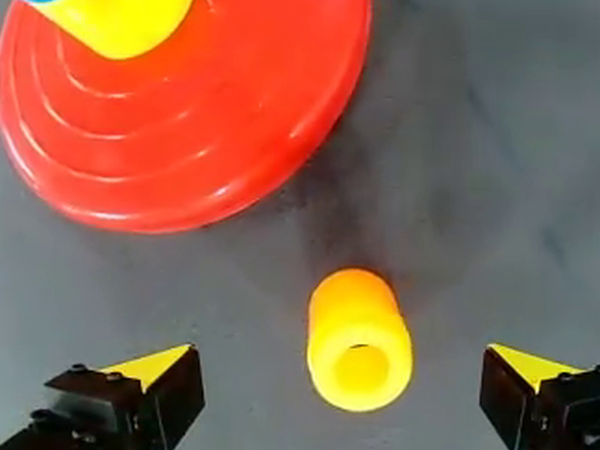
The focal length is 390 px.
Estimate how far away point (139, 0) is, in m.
0.093
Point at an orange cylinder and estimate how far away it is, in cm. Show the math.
Pixel: (358, 336)
Edge pixels: (308, 340), (410, 340)
Size in the image = 410 - 308 = 102 px
True size ≈ 2.6 cm
Depth = focal length * true size / size in the image = 390 * 2.6 / 102 = 9.9 cm
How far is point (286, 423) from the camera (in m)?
0.143
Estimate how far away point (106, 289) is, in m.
0.139
